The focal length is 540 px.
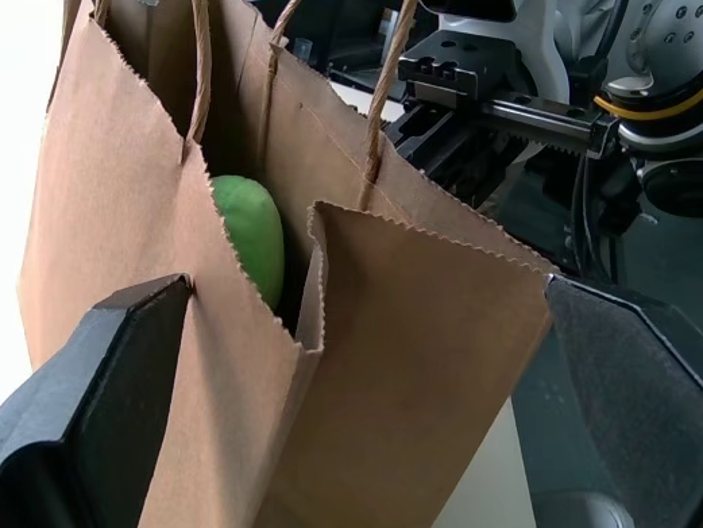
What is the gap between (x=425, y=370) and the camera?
10.6 cm

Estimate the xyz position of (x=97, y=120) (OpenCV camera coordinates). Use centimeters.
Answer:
(-6.7, -3.8, 13.7)

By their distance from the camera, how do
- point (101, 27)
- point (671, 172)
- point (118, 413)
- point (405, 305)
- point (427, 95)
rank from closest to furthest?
point (118, 413)
point (405, 305)
point (101, 27)
point (427, 95)
point (671, 172)

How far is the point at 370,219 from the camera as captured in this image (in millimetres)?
92

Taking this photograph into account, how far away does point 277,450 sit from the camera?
8.9 centimetres

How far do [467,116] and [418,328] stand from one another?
0.125 metres

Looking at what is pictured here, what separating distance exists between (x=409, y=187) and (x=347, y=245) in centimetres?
3.2

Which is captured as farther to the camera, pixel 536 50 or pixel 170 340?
pixel 536 50

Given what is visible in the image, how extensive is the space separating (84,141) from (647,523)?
0.498ft

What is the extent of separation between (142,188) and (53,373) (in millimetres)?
67

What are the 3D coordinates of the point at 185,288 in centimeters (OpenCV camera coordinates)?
(-3.2, 0.5, 10.0)

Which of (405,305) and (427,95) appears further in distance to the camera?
(427,95)

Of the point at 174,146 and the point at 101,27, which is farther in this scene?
the point at 101,27

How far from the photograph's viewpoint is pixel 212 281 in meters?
0.100

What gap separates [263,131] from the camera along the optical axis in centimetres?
17.0

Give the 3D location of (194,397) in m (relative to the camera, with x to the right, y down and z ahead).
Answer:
(-0.031, 0.027, 0.104)

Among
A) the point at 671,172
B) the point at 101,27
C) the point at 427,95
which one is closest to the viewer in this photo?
the point at 101,27

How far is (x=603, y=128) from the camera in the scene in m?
0.181

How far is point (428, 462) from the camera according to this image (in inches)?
4.67

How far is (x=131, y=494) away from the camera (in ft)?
0.239

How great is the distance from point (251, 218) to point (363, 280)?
5.9cm

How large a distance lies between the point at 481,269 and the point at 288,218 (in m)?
0.076

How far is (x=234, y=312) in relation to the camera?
0.095 meters
